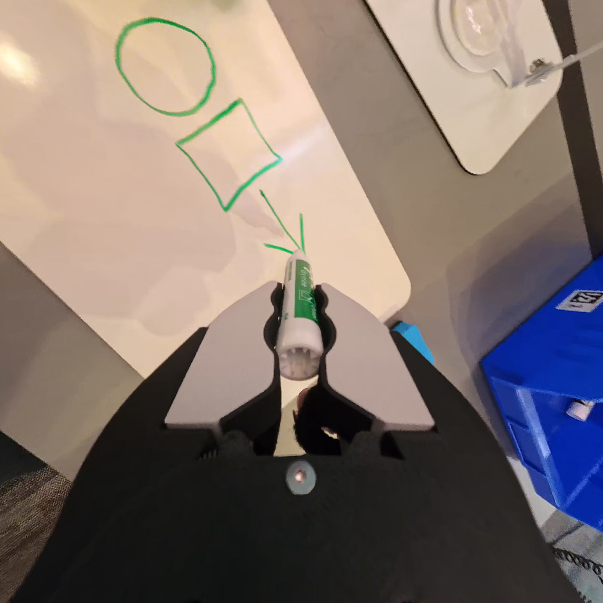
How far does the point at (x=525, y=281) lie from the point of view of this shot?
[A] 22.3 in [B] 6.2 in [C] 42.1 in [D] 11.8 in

D

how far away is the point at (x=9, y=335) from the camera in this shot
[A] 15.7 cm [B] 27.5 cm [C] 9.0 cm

A

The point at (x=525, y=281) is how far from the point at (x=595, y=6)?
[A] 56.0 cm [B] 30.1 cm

B

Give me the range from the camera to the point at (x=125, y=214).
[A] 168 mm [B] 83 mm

A

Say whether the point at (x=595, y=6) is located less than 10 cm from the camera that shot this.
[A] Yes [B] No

B

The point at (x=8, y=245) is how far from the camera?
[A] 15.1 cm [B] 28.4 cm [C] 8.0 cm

A

